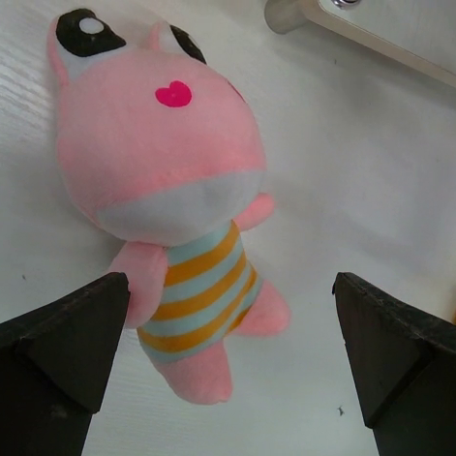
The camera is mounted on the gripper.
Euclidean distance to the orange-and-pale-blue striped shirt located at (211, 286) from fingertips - 51 millimetres.
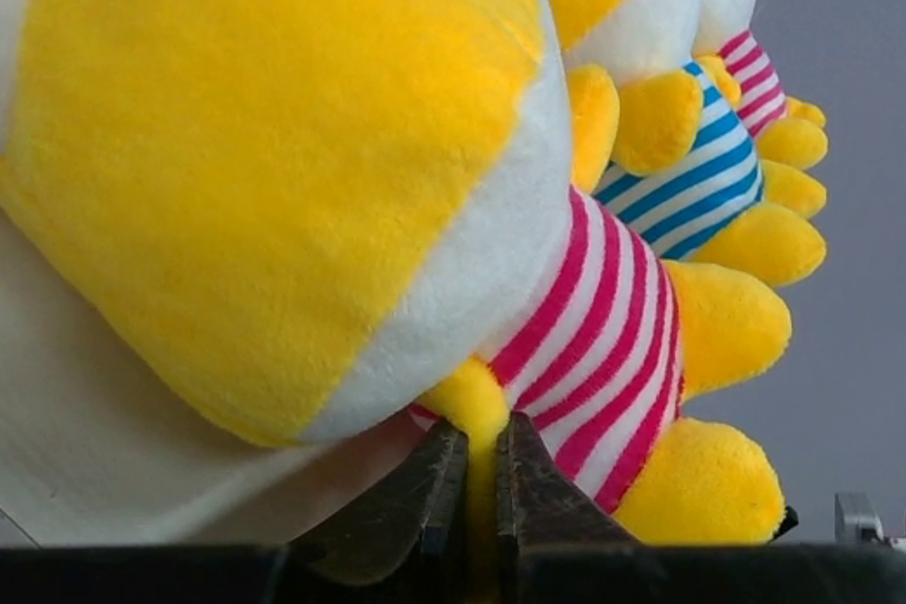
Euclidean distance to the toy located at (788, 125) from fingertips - 298 millimetres.
